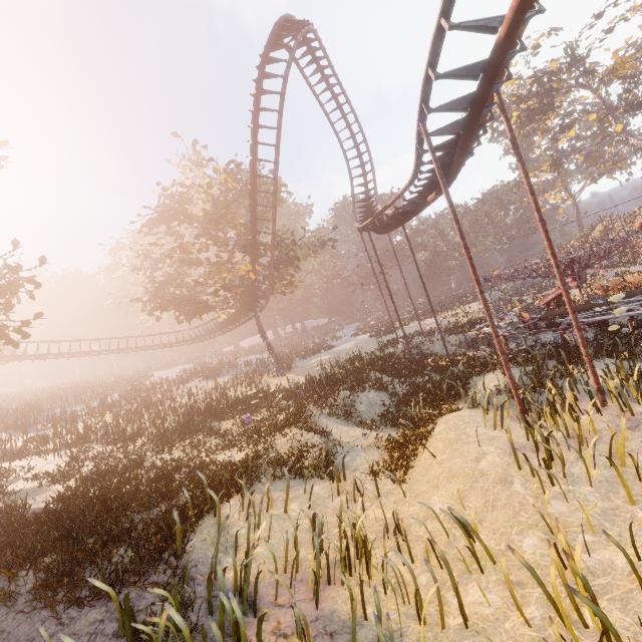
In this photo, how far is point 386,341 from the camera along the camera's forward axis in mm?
29953

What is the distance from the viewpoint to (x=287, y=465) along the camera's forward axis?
10812 millimetres

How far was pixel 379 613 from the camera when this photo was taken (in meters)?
4.12

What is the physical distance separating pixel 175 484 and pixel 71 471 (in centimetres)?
664

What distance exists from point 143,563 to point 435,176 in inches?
582

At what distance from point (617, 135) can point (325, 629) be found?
78.7 metres

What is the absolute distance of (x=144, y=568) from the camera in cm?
650

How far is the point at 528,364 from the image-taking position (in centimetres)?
1523

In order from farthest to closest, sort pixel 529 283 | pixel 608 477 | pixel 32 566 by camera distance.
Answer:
pixel 529 283 > pixel 32 566 > pixel 608 477

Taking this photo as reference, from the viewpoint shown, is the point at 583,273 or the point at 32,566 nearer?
the point at 32,566

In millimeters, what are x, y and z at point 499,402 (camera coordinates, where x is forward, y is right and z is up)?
(12000, 6656, -3056)

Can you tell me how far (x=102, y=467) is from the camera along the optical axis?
13.4m

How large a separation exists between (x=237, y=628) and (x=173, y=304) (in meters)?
23.3

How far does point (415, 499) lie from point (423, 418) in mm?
3787

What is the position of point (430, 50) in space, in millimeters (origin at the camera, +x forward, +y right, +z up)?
(7320, 2505, 6165)

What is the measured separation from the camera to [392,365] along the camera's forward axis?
67.2ft

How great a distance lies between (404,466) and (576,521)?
492 centimetres

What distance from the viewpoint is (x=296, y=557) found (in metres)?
6.30

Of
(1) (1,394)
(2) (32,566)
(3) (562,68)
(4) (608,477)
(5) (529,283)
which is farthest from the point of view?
(1) (1,394)

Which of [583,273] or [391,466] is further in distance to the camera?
[583,273]

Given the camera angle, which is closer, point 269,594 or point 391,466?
point 269,594

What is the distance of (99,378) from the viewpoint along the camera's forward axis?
48719 millimetres

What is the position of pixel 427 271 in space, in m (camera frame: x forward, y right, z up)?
(62.28, 20.73, 9.63)
